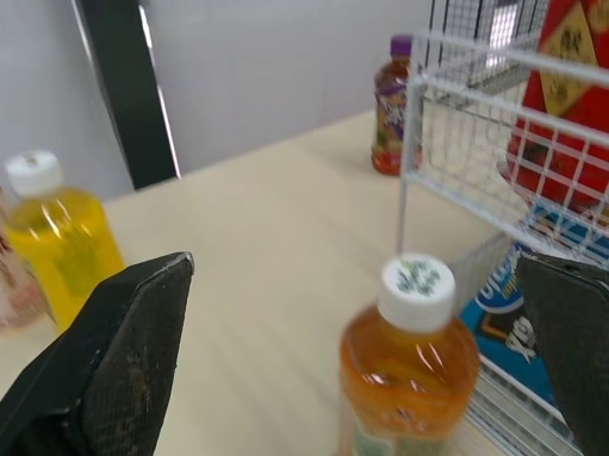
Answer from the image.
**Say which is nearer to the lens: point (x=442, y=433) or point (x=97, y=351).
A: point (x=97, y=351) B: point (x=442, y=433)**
A

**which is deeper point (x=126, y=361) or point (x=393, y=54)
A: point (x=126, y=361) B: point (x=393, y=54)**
B

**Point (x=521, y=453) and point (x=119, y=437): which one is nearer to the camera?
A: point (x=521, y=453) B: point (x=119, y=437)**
B

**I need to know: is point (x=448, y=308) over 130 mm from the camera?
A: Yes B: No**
A

